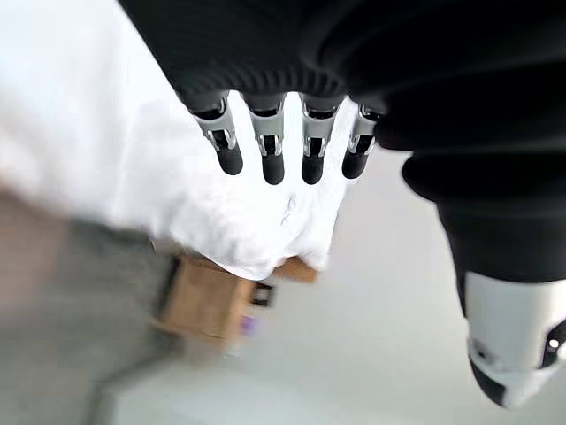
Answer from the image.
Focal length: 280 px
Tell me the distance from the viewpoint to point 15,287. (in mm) around 712 millimetres
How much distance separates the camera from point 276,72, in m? around 0.073 metres
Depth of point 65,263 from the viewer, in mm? around 833 millimetres
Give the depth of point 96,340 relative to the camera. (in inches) around 40.0 inches
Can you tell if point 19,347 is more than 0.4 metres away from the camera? yep
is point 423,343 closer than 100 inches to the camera yep
